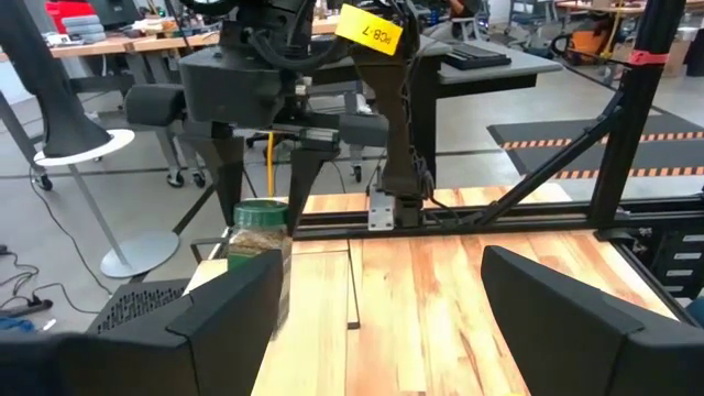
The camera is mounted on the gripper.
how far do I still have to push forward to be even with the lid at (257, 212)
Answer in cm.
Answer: 15.2 centimetres
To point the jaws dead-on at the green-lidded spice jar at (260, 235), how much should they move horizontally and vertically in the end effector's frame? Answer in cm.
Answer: left: 8.2 centimetres; down: 6.1 centimetres
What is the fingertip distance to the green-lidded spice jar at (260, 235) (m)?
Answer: 0.180 metres
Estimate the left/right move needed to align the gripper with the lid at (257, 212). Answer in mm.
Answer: left: 83 millimetres
